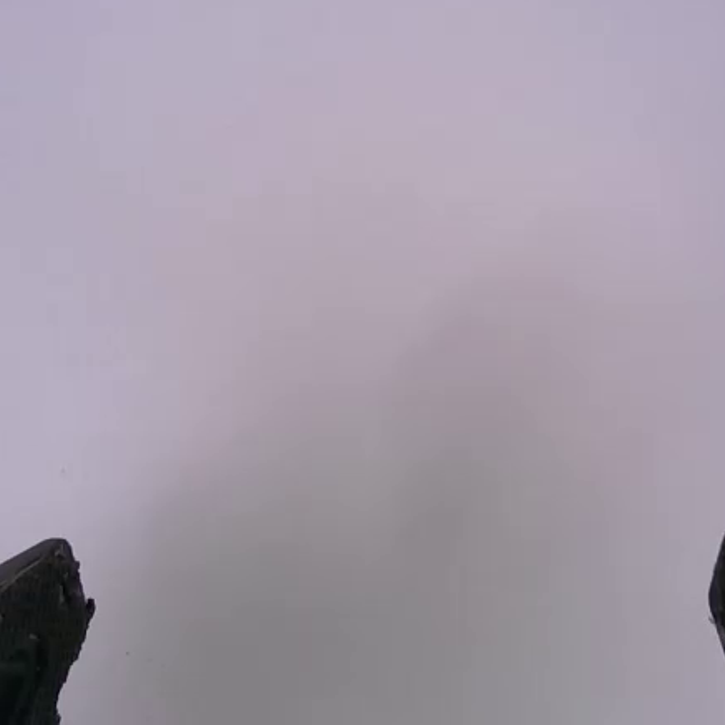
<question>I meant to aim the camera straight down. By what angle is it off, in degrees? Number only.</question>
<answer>13</answer>
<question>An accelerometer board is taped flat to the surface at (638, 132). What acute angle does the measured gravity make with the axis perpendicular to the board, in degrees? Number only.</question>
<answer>0</answer>
